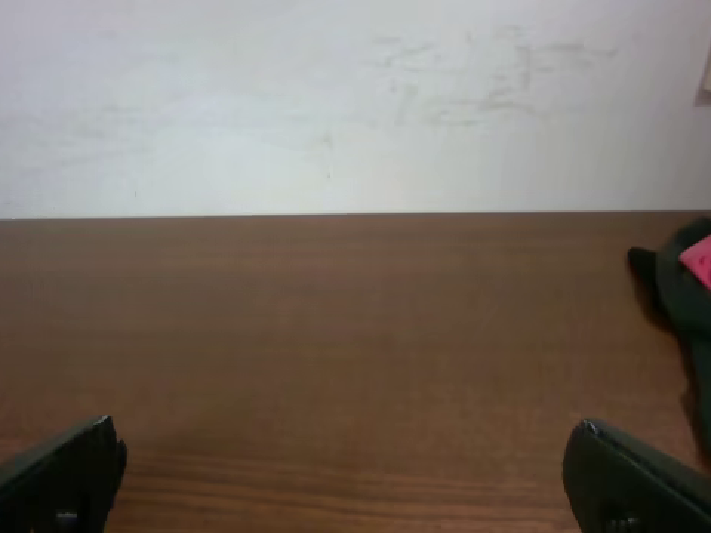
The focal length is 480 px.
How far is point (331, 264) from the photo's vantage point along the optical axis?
0.520 meters

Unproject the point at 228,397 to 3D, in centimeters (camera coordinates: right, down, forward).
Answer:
(-9.3, 9.6, 35.0)

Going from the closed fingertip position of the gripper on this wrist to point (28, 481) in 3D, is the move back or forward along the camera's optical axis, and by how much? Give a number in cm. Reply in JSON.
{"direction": "back", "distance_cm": 2.8}

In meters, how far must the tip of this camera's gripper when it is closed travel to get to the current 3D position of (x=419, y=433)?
0.238

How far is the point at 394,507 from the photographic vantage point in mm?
270

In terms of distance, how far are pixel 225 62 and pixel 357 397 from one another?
42.1 cm

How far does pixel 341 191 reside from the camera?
624mm

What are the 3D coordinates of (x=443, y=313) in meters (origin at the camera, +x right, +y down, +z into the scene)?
(0.079, 0.042, 0.434)

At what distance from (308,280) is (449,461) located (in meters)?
0.248

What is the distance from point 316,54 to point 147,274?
1.022 feet

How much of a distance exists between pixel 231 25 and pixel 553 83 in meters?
0.368

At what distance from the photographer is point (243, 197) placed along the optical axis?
25.06 inches

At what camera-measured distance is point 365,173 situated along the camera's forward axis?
0.610 metres

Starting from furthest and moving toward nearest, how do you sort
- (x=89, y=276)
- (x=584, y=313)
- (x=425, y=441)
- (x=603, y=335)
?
(x=89, y=276)
(x=584, y=313)
(x=603, y=335)
(x=425, y=441)

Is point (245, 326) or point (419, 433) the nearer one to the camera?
point (419, 433)

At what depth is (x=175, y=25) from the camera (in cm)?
53.9

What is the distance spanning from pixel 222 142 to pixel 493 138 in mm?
334

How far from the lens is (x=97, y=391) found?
359mm

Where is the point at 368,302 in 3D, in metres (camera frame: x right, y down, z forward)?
(0.012, 0.034, 0.453)

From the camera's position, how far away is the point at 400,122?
57.5 centimetres

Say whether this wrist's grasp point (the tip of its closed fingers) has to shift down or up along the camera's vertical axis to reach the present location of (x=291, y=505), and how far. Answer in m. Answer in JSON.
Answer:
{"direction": "down", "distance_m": 0.102}

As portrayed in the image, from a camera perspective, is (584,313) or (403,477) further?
(584,313)

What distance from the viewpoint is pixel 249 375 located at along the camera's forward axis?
37.0 centimetres

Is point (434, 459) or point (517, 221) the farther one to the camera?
point (517, 221)

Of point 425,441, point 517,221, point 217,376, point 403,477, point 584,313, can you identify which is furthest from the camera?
point 517,221

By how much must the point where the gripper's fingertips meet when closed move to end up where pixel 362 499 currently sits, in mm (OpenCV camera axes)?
(7, 99, 180)

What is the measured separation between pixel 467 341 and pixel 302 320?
5.64 inches
